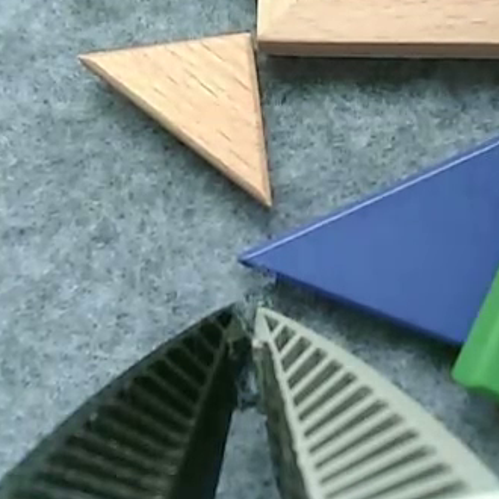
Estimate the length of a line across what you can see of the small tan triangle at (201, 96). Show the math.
Real size: about 2.4 cm
Opposite edges: (174, 132), (249, 35)
Size in the image = sqrt((249 - 174)^2 + (132 - 35)^2) = 123 px
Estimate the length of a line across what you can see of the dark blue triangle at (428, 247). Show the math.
Real size: about 3.0 cm
Opposite edges: (400, 183), (467, 332)
Size in the image = sqrt((467 - 400)^2 + (332 - 183)^2) = 163 px
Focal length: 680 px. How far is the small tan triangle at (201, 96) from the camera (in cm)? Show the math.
Distance from the camera = focal length * real size / size in the image = 680 * 2.4 / 123 = 13.3 cm
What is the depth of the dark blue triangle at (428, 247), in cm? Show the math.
Distance from the camera = focal length * real size / size in the image = 680 * 3.0 / 163 = 12.5 cm
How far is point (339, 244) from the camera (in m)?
0.127
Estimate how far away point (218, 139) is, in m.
0.132
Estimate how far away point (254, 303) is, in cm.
13.7
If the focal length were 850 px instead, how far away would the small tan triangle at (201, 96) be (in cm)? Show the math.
Distance from the camera = focal length * real size / size in the image = 850 * 2.4 / 123 = 16.6 cm
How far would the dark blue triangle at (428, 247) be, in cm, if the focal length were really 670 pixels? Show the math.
Distance from the camera = focal length * real size / size in the image = 670 * 3.0 / 163 = 12.3 cm
